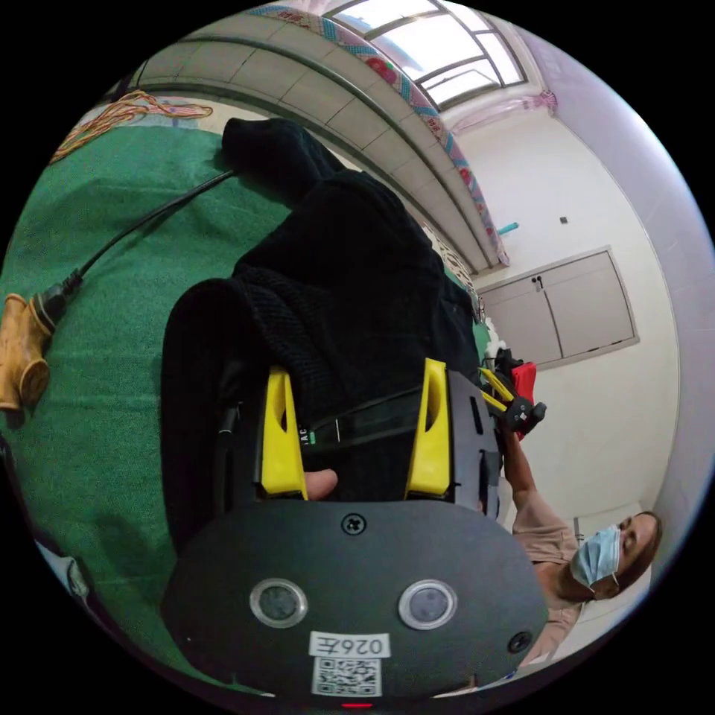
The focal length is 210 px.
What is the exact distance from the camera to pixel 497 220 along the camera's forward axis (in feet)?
7.153

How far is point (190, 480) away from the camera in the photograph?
0.106 meters

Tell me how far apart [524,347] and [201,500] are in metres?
3.137

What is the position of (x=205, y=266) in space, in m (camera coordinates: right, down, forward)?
(-0.151, -0.095, 0.156)

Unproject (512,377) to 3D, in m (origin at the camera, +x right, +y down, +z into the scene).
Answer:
(0.711, 0.058, 0.835)

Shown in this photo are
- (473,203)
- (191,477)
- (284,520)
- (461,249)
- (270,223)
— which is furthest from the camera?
(461,249)

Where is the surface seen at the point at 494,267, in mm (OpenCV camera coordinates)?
(1838, -1337, 2370)

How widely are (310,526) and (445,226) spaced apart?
202.7cm

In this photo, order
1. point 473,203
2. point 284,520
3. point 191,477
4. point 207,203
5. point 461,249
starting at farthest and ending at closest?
point 461,249 → point 473,203 → point 207,203 → point 191,477 → point 284,520

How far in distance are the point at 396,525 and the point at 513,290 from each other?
3.169m

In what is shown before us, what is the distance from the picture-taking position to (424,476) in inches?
2.56

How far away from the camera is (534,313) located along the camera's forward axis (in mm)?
2120

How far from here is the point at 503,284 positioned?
2333 millimetres

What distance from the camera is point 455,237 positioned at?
1674mm

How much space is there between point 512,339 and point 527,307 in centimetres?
47.3

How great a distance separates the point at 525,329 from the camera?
222.5 centimetres

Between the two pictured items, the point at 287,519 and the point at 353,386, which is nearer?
the point at 287,519

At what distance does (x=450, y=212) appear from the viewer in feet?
4.278

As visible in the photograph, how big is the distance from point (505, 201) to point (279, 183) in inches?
139.01

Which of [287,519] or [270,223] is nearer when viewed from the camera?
[287,519]

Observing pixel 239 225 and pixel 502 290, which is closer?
pixel 239 225

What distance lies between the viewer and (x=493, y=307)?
2.485m

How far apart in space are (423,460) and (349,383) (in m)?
0.145
